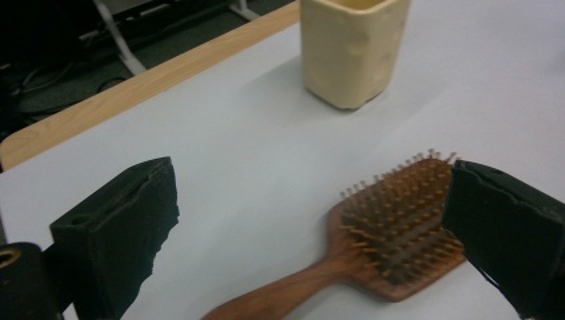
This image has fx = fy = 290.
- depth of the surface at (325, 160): 11 in
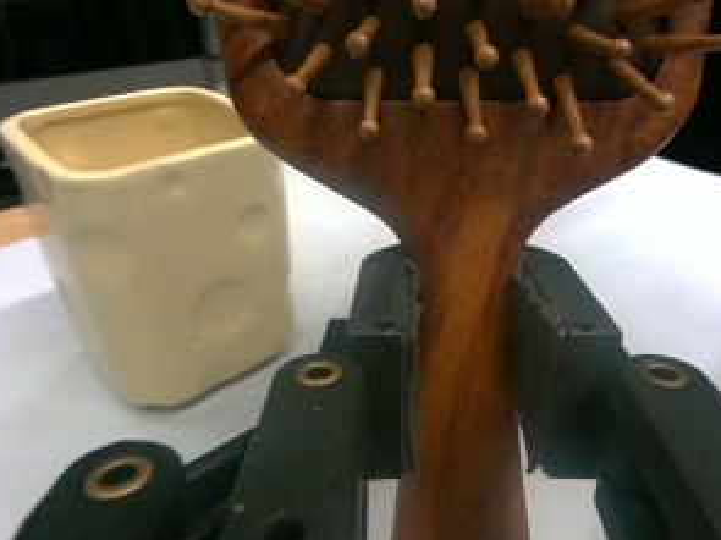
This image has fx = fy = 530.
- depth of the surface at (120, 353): 8 in
